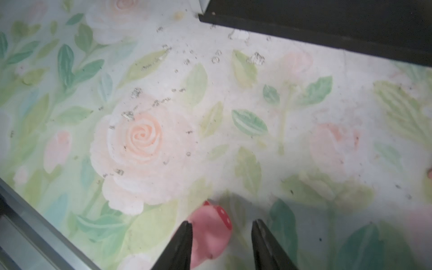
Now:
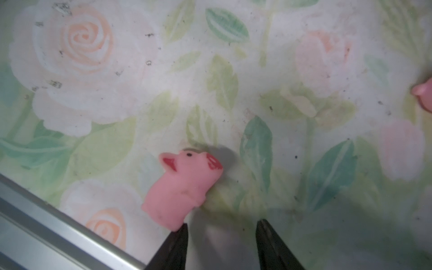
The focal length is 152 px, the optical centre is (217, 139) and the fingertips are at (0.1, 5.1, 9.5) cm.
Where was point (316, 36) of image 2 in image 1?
[326, 127]
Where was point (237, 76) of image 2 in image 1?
[260, 163]
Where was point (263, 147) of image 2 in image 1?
[288, 229]
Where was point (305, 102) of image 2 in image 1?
[323, 186]
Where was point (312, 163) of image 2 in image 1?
[337, 247]
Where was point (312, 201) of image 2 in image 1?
out of view
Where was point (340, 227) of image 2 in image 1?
out of view
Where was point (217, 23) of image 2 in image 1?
[241, 120]
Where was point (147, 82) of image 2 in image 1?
[187, 170]
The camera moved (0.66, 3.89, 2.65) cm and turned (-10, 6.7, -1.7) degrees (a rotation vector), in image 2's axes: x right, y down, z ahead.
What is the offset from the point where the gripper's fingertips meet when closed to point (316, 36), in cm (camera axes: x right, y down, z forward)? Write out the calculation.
Match in image 1: (326, 127)
Lens distortion: small
With the camera's turn undone = (326, 127) rotated by (10, -6.7, 1.7) degrees = (304, 104)
Shift in y = 104 - 36 = 68 px
Pixels from centre = 104 - 139 = -35 px
Depth = (focal length * move down - pixels from centre * move ahead) / shift = (152 * 3.89 - (-35) * 2.65) / 68 = (591.28 - (-92.75)) / 68 = 684.03 / 68 = 10.1 cm
Right of the camera ~ 6.6 cm
Down from the camera ~ -6.4 cm
Offset = (right, down, depth) - fingertips = (6.6, -6.4, 10.1) - (0.1, 5.1, 9.5) = (6.5, -11.5, 0.6) cm
Between the fingers? no
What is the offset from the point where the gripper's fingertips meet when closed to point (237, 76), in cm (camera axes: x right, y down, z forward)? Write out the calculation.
Match in image 1: (260, 163)
Lens distortion: small, but non-square pixels can throw off triangulation
Estimated depth ~ 10.8 cm
Right of the camera ~ 1.4 cm
Down from the camera ~ -4.2 cm
Offset = (right, down, depth) - fingertips = (1.4, -4.2, 10.8) - (0.1, 5.1, 9.5) = (1.3, -9.3, 1.3) cm
Between the fingers? no
